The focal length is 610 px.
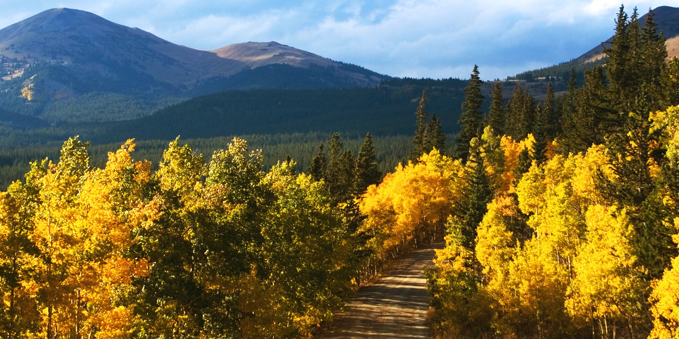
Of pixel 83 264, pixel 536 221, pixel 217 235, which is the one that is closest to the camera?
pixel 83 264

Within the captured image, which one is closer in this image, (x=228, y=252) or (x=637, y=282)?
(x=228, y=252)

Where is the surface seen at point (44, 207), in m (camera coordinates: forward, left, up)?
(24.55, 12.00, -1.57)

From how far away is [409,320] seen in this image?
58.8 meters

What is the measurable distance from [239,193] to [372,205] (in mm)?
50045

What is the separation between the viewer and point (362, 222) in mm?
70593

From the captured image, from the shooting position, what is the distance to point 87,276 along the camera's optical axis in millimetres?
21769

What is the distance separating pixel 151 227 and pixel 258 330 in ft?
25.3

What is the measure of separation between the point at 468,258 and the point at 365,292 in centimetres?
1610

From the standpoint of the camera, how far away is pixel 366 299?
2602 inches

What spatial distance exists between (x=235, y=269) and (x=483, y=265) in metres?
31.5

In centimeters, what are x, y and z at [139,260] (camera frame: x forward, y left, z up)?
(2385, 790, -360)

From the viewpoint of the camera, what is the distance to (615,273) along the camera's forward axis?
123 ft

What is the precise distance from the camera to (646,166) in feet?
137

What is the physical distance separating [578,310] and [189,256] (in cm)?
2612

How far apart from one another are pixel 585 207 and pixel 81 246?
43208 millimetres

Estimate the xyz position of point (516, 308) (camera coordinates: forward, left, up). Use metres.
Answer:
(44.88, -12.93, -10.18)

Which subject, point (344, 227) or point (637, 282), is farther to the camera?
point (344, 227)

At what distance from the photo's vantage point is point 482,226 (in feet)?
169

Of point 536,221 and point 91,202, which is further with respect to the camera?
point 536,221

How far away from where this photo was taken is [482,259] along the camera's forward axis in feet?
164

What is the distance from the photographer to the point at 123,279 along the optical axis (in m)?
22.9

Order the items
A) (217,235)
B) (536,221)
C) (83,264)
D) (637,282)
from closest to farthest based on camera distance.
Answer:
(83,264), (217,235), (637,282), (536,221)
